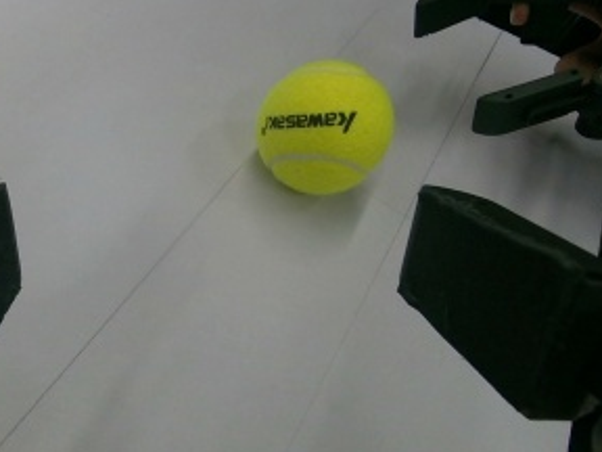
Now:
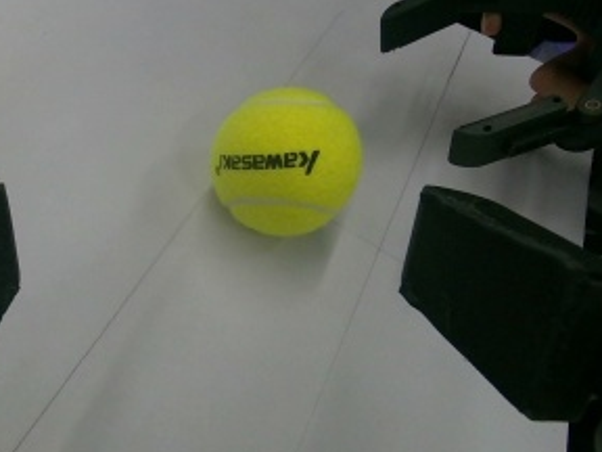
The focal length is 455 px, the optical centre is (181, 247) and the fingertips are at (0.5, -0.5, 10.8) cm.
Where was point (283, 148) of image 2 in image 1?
[324, 108]
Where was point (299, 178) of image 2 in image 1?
[338, 136]
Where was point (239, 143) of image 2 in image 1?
[285, 105]
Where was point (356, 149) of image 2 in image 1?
[389, 116]
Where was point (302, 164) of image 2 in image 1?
[340, 123]
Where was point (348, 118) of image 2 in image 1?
[382, 87]
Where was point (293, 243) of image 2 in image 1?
[327, 203]
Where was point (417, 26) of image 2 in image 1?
[450, 13]
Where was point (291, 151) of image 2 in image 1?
[331, 111]
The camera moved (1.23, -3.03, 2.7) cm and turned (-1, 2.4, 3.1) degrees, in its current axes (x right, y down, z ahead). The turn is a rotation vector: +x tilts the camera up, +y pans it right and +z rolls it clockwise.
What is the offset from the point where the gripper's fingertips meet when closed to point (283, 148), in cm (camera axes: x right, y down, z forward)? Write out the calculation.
In image 1: (324, 108)
Lens distortion: small
Without the rotation = (324, 108) rotated by (1, -2.4, -3.1) degrees = (296, 94)
Disparity in y = 94 - 148 = -54 px
Pixels from centre = 94 - 247 = -153 px
Depth = (focal length * move down - pixels from centre * move ahead) / disparity = (455 * (-3.03) - (-153) * 2.7) / (-54) = (-1378.65 - (-413.1)) / (-54) = -965.55 / (-54) = 17.9 cm
Right of the camera = (x - centre x) * depth / focal length = (283 - 181) * 17.9 / 455 = 4.0 cm
Down from the camera = (y - centre y) * depth / focal length = (148 - 247) * 17.9 / 455 = -3.9 cm
From the fingertips = (right, down, depth) - fingertips = (4.0, -3.9, 17.9) - (0.5, -0.5, 10.8) = (3.5, -3.4, 7.1) cm
Between the fingers? no
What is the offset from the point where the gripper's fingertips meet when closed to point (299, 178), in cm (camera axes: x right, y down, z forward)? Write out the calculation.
In image 1: (338, 136)
Lens distortion: small
Without the rotation = (338, 136) rotated by (1, -2.4, -3.1) degrees = (311, 121)
Disparity in y = 121 - 178 = -57 px
Pixels from centre = 121 - 247 = -126 px
Depth = (focal length * move down - pixels from centre * move ahead) / disparity = (455 * (-3.03) - (-126) * 2.7) / (-57) = (-1378.65 - (-340.2)) / (-57) = -1038.45 / (-57) = 18.2 cm
Right of the camera = (x - centre x) * depth / focal length = (299 - 181) * 18.2 / 455 = 4.7 cm
Down from the camera = (y - centre y) * depth / focal length = (178 - 247) * 18.2 / 455 = -2.8 cm
From the fingertips = (right, down, depth) - fingertips = (4.7, -2.8, 18.2) - (0.5, -0.5, 10.8) = (4.2, -2.3, 7.4) cm
Between the fingers? no
